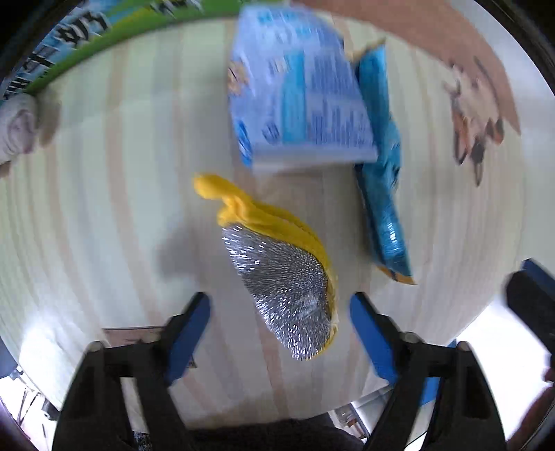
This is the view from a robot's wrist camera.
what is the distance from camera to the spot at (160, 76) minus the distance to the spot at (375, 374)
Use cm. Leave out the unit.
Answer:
-12.1
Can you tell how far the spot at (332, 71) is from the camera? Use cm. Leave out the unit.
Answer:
6.8
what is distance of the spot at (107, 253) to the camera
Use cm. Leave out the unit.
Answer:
9.4
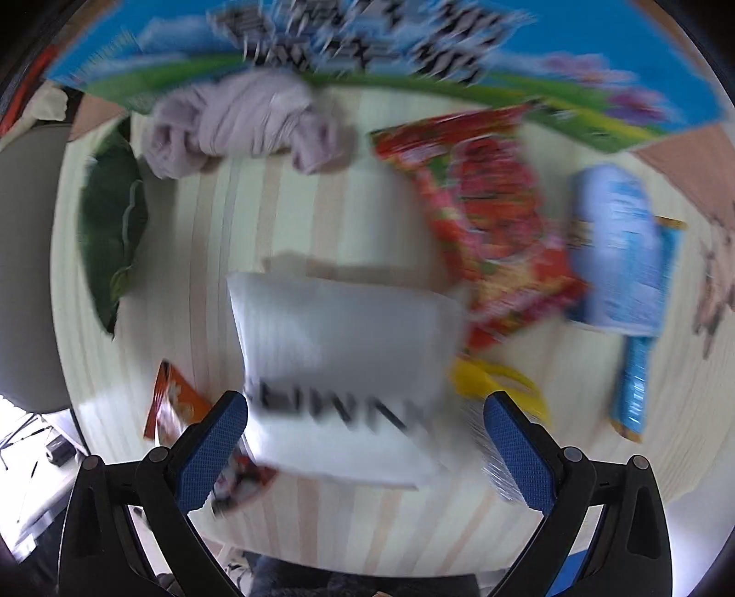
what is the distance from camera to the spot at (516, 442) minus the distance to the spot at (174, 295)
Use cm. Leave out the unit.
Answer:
-11.5
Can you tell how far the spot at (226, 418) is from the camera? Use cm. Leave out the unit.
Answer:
9.0
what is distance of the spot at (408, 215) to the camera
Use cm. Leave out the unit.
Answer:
17.1
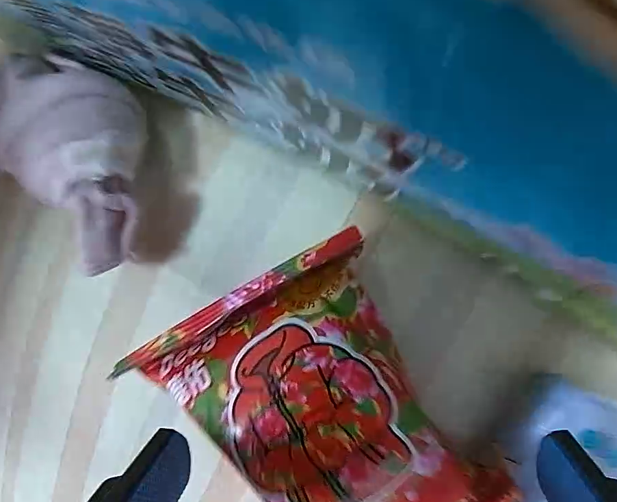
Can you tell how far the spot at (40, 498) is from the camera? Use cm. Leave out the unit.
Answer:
14.4
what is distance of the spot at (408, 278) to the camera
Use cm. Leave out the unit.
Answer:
13.3
